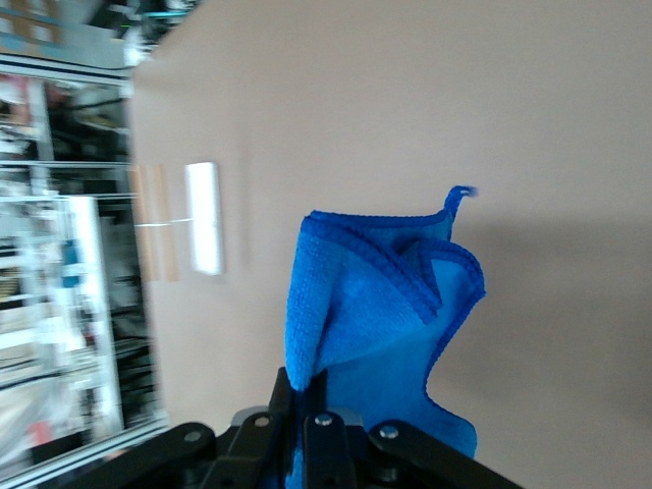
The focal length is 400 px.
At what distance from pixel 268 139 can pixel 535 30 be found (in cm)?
41.9

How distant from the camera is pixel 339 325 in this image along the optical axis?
0.151m

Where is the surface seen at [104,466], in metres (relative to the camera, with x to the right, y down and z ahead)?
(-0.056, 0.055, 0.098)

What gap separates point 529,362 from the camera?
356 mm

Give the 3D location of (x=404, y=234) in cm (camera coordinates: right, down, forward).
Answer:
(3.1, -0.5, 16.0)

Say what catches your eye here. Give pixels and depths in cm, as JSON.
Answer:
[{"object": "towel", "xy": [382, 306], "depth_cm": 15.1}]

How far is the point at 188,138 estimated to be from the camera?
893 millimetres

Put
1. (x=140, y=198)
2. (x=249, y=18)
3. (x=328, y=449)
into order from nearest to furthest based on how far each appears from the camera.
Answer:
(x=328, y=449) < (x=249, y=18) < (x=140, y=198)

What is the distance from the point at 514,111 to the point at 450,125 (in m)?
0.064

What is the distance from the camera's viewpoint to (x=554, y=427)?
0.343 metres

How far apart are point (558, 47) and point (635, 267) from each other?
0.182 meters

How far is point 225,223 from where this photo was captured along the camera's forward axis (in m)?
0.796

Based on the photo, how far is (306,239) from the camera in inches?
5.69

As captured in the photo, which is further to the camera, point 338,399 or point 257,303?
point 257,303

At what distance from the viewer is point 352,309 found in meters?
0.150

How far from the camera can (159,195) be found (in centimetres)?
82.0

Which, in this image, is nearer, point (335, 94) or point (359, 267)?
point (359, 267)

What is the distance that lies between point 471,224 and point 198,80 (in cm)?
68.4
